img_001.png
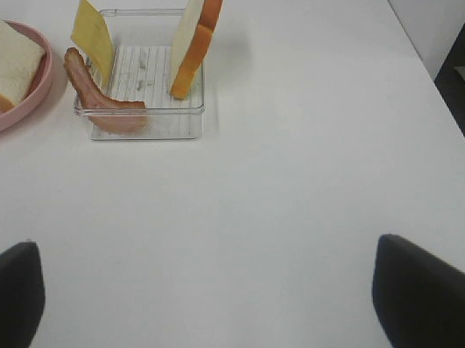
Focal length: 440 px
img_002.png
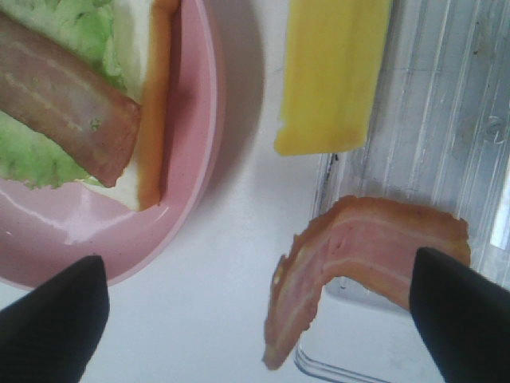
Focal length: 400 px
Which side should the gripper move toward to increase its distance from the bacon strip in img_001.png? right
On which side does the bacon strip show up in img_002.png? right
